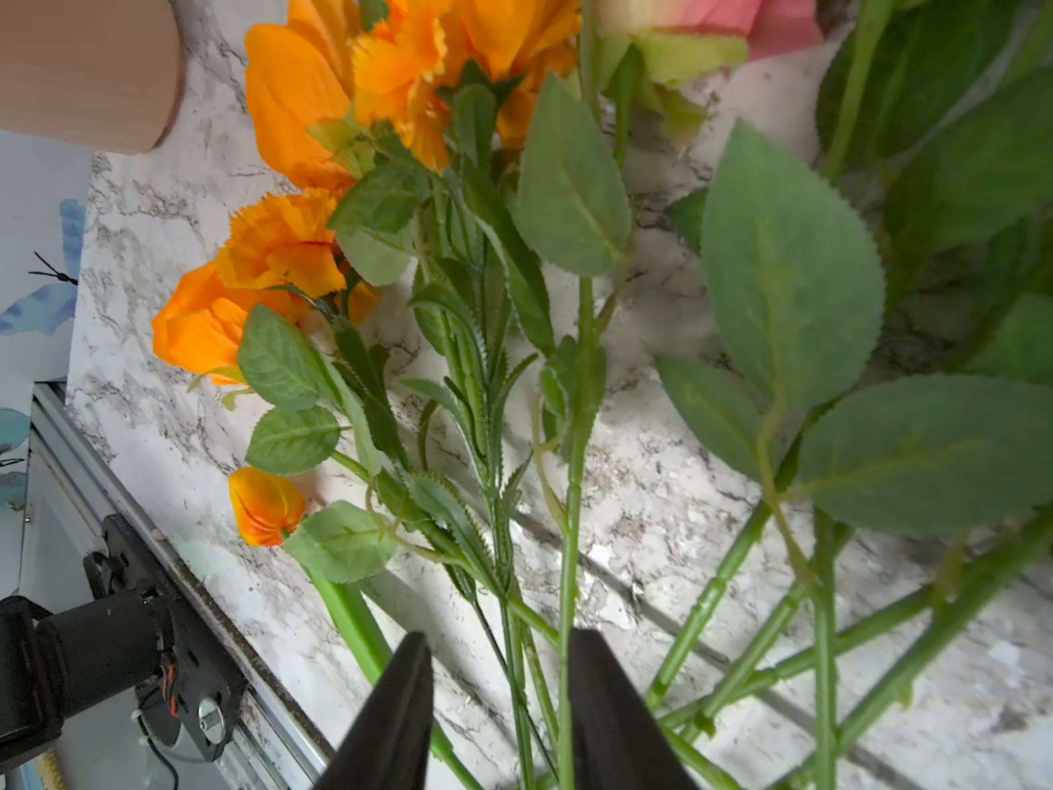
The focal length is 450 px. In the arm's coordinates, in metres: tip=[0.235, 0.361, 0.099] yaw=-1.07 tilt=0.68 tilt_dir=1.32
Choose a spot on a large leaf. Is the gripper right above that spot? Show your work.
Large leaf: pixel (573, 204)
Going straight down, the gripper lands at: (613, 539)
Offset right in the image ≈ 0.003 m
Offset up in the image ≈ 0.100 m
Image right, in the arm's axes = (cos(yaw), sin(yaw)) = (cos(-1.07), sin(-1.07)) = (0.480, -0.877)
Image up, in the arm's axes = (-sin(yaw), cos(yaw)) = (0.877, 0.480)
Move = offset right × image right + offset up × image up = 0.003 × (0.480, -0.877) + 0.100 × (0.877, 0.480) = (0.089, 0.045) m
New position = tip + move = (0.235, 0.361) + (0.089, 0.045) = (0.324, 0.406) m
Distance to move = √(0.089² + 0.045²) = 0.100 m
Lined up (within 0.02 m)? 0.100 ≥ 0.02, so no
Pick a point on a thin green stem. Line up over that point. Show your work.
Thin green stem: pixel (871, 29)
Going straight down, the gripper lands at: (613, 539)
Offset right in the image ≈ 0.070 m
Offset up in the image ≈ 0.136 m
Image right, in the arm's axes = (cos(yaw), sin(yaw)) = (cos(-1.07), sin(-1.07)) = (0.480, -0.877)
Image up, in the arm's axes = (-sin(yaw), cos(yaw)) = (0.877, 0.480)
Move = offset right × image right + offset up × image up = 0.070 × (0.480, -0.877) + 0.136 × (0.877, 0.480) = (0.153, 0.004) m
New position = tip + move = (0.235, 0.361) + (0.153, 0.004) = (0.388, 0.365) m
Distance to move = √(0.153² + 0.004²) = 0.153 m
Lined up before the move (within 0.02 m)? 0.153 ≥ 0.02, so no
